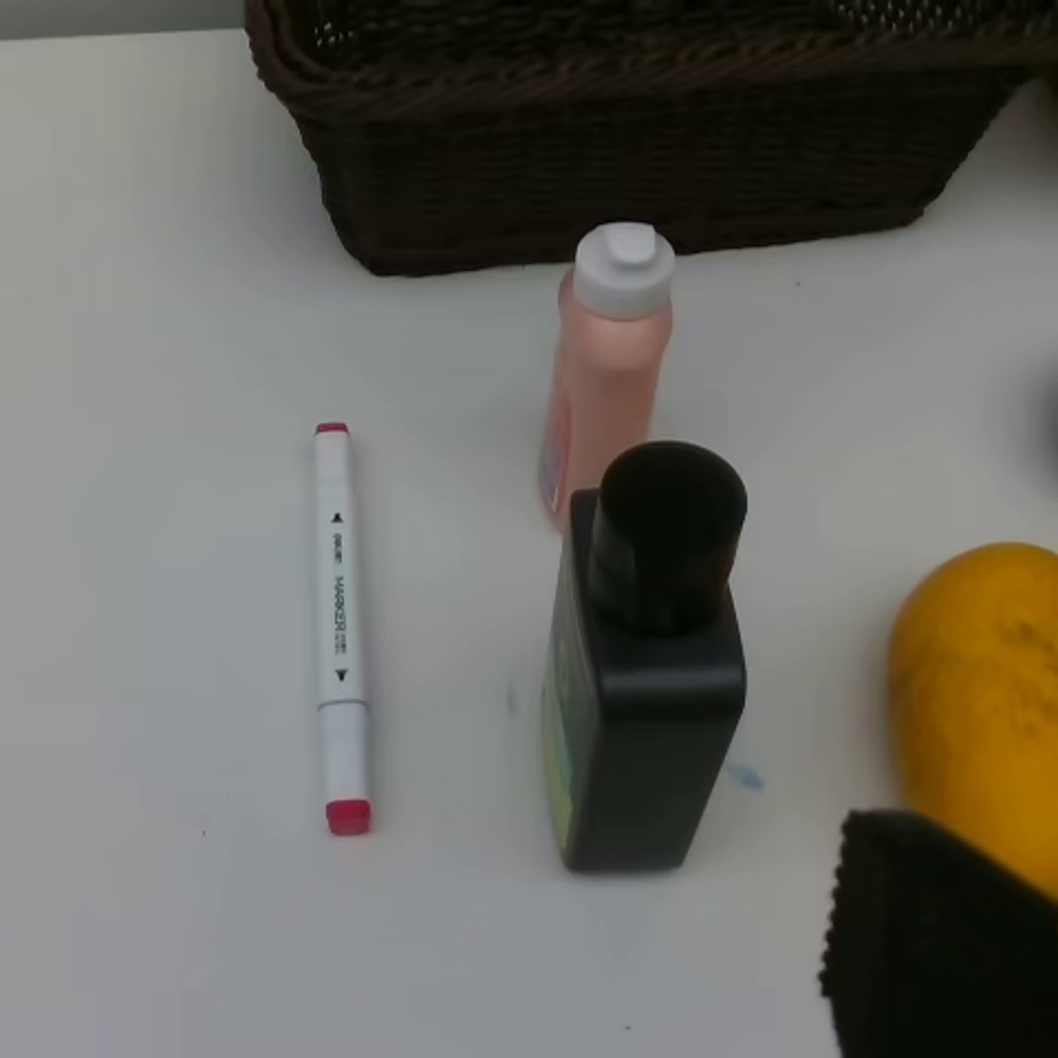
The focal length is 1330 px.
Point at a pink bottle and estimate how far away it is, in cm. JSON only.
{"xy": [609, 364], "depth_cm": 38.7}
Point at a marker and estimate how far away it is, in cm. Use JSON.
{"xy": [340, 627], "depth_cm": 41.5}
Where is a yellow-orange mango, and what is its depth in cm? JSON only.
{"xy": [981, 682], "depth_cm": 35.5}
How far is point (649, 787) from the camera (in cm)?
33.1
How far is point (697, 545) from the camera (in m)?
0.279
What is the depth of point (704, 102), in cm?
46.1
